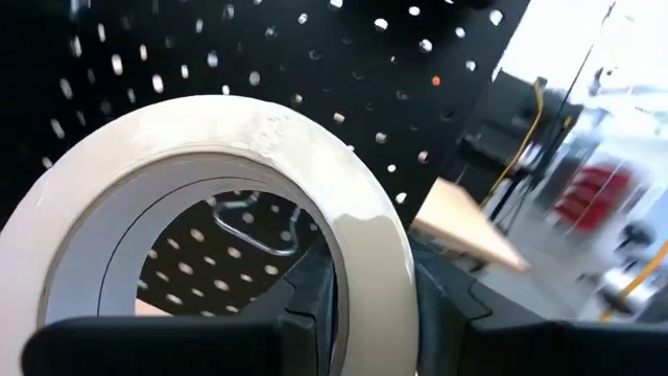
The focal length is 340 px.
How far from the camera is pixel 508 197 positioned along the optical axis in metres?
2.55

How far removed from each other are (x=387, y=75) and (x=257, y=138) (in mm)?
109

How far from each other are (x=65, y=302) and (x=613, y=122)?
312.9cm

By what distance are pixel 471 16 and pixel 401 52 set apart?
1.50 inches

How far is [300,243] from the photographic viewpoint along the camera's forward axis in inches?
8.00

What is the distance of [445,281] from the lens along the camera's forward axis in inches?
2.86

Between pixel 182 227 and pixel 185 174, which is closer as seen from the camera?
pixel 185 174

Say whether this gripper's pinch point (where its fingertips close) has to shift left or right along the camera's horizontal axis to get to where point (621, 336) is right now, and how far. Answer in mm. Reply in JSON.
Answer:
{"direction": "right", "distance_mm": 19}

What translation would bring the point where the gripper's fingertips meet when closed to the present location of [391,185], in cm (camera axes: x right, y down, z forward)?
(2.1, -2.1, 8.2)

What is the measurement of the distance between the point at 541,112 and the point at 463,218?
1736 millimetres

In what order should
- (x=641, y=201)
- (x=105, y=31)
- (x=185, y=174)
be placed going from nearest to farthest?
(x=185, y=174) → (x=105, y=31) → (x=641, y=201)

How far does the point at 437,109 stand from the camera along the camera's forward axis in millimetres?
180

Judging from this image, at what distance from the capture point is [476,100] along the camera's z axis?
0.580 ft

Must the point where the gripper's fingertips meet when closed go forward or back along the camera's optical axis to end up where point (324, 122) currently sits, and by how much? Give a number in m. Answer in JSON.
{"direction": "forward", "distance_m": 0.078}

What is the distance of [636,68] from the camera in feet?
7.42

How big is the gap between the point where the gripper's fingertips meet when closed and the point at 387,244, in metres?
0.02

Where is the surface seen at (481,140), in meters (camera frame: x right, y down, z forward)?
(1.036, -0.347, 2.388)

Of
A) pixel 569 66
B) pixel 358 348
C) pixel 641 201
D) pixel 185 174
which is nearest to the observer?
pixel 358 348

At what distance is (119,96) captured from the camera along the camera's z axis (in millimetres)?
194

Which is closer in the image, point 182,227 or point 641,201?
point 182,227

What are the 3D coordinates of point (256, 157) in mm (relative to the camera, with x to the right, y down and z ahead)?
(-22, -9, 91)

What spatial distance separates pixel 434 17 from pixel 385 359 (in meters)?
0.16

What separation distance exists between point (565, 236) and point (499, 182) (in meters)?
1.00

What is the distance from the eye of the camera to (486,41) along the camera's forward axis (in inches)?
6.69

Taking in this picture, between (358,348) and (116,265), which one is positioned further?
(116,265)

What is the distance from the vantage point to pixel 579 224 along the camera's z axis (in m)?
2.85

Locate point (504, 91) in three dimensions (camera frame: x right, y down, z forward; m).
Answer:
(1.161, -0.673, 2.305)
